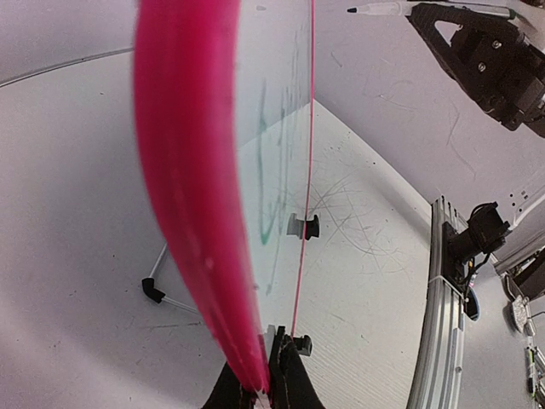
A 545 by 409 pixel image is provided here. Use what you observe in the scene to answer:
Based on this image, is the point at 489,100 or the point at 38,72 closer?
the point at 489,100

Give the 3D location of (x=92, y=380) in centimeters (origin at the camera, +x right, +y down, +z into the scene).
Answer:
(-14.0, 14.7, 17.4)

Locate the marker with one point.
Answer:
(383, 9)

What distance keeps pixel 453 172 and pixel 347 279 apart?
1.584ft

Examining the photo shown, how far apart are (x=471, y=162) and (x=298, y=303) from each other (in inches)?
23.31

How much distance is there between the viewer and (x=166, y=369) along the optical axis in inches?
8.31

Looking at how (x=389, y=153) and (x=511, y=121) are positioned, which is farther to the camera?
(x=389, y=153)

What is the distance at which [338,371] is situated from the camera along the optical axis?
0.28 metres

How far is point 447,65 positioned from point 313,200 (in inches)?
11.94

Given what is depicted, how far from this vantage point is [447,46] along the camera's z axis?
15.1 centimetres

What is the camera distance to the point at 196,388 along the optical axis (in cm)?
21.2

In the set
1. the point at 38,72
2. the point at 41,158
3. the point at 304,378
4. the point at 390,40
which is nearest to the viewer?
the point at 304,378

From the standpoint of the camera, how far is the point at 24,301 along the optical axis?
0.18 meters

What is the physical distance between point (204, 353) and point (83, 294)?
0.403ft

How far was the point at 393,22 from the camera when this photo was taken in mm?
537

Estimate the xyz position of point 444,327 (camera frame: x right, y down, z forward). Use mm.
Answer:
(300, 215, 391)

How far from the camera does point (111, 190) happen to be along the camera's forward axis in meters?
0.29

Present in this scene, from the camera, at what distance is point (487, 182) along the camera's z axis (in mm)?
597
